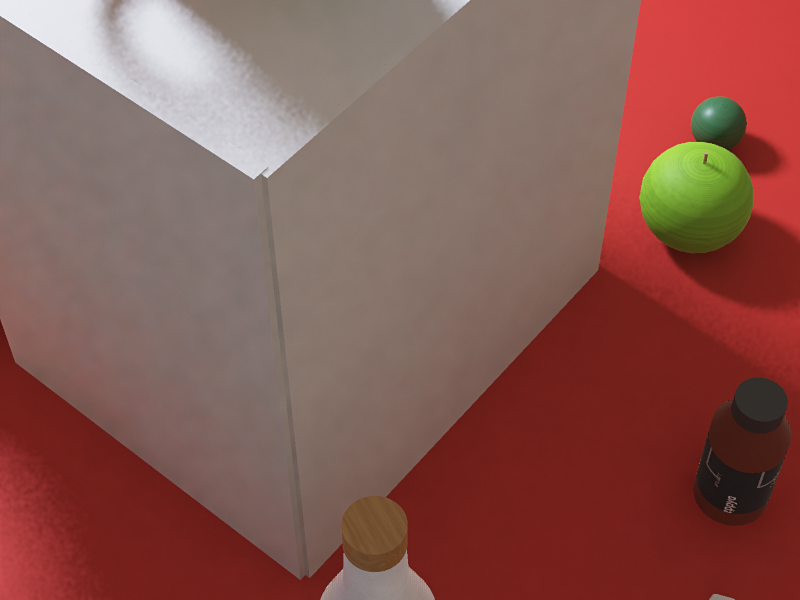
Q: What's the depth to the bottle at 743,453 in meters?
A: 0.917
Q: Say the depth of the ball at 719,122. Use meters.
A: 1.131
Q: Which of the surface at 472,322 or the surface at 265,310 is the shorter distance from the camera?
A: surface at 265,310
